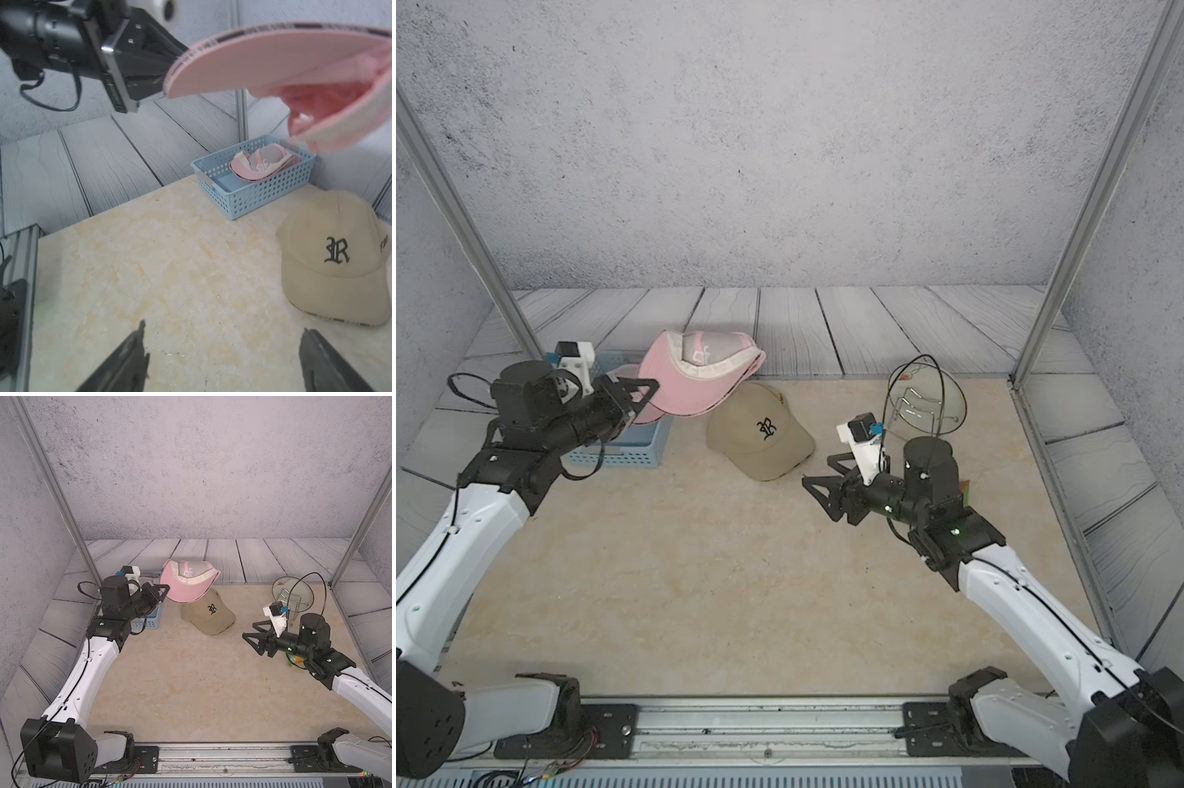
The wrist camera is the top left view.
From where this photo was taken, how far away is the beige cap at (333,251)?
1) 12.9 inches
2) 27.1 inches
1) 12.9 inches
From where this photo was taken, how far away is the point at (249,191)?
1) 19.7 inches
2) 12.2 inches
3) 32.0 inches
1) 19.7 inches
From where this photo was taken, how far away is the blue basket at (256,196)?
1) 10.1 inches
2) 20.5 inches
3) 5.0 inches
4) 2.4 inches
2) 20.5 inches
From where this photo was taken, how far away is the point at (45,334)?
1) 7.3 inches
2) 15.9 inches
2) 15.9 inches
